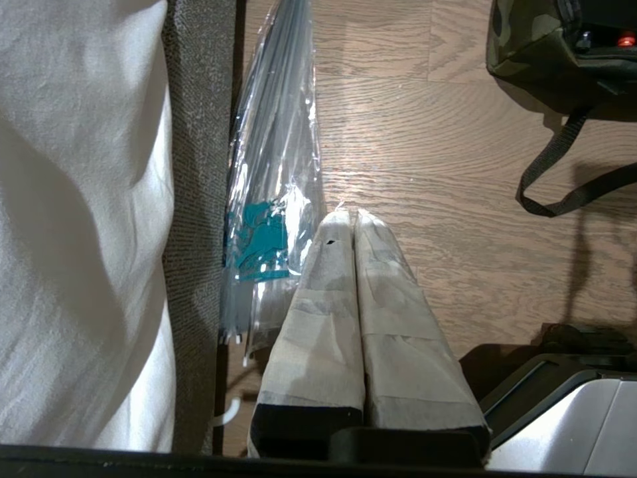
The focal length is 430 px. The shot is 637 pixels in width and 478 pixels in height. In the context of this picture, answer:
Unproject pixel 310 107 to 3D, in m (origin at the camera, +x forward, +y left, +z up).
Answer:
(0.593, 0.012, 0.179)

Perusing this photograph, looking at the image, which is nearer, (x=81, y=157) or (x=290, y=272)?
(x=81, y=157)

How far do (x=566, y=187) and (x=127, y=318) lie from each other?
61.0 cm

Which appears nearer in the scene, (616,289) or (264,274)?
(264,274)

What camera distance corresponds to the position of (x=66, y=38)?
0.19 m

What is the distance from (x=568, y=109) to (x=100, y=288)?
62.7 cm

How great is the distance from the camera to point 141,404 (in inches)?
10.61

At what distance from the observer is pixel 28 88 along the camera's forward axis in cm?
17.4

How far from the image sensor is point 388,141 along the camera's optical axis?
0.62 m

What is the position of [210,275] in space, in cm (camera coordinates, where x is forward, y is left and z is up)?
(44.1, 11.1, -3.8)

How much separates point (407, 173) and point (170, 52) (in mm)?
401

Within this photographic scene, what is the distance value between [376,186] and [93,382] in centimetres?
47.7

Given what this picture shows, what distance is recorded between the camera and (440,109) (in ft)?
2.05

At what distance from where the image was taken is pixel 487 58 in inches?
24.39

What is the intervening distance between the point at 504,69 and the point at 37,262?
0.61 meters

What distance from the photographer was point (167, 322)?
11.78 inches

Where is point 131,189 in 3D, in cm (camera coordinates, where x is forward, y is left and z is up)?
(24.3, 10.6, 2.8)

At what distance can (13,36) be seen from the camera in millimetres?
163

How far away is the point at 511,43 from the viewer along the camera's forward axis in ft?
1.82

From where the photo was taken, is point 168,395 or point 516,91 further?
point 516,91

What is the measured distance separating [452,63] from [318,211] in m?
0.29

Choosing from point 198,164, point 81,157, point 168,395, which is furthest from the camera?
point 198,164

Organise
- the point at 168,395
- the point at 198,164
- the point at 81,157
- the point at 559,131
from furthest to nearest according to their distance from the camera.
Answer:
the point at 559,131, the point at 198,164, the point at 168,395, the point at 81,157
